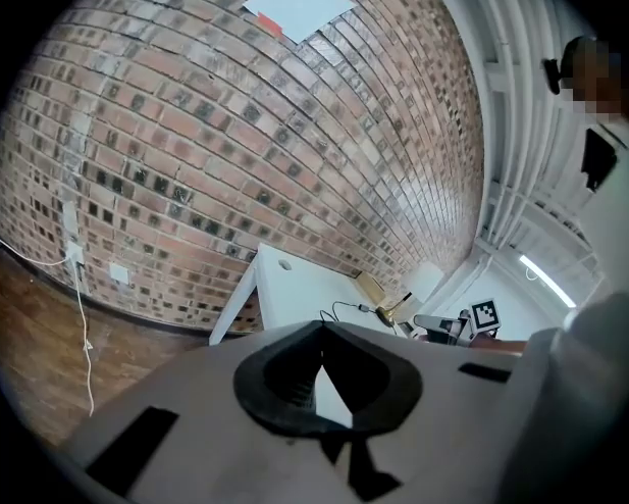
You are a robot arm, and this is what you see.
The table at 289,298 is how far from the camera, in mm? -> Depth: 427 mm.
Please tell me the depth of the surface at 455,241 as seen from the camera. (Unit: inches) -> 60.7 in, roughly.
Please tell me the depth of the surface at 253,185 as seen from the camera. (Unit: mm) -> Roughly 441 mm from the viewpoint.
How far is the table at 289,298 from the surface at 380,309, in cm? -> ~56.4 cm
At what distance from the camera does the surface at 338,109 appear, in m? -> Approximately 0.379 m.
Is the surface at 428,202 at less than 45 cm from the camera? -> No
